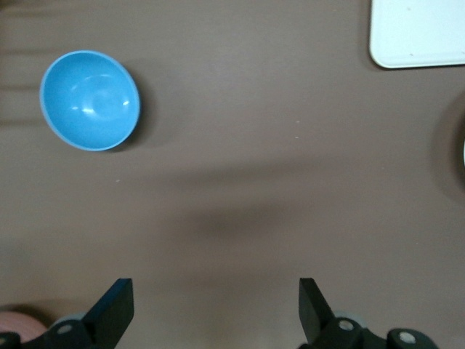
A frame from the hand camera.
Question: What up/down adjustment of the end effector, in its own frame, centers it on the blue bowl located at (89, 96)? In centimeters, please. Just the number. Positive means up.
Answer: 16.1

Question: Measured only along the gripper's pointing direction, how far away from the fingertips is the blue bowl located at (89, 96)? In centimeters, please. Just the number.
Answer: 27.1

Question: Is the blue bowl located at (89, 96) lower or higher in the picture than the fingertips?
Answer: higher

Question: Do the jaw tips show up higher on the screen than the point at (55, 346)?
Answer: yes

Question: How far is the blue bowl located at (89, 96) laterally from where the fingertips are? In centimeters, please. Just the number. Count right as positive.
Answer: -20.8

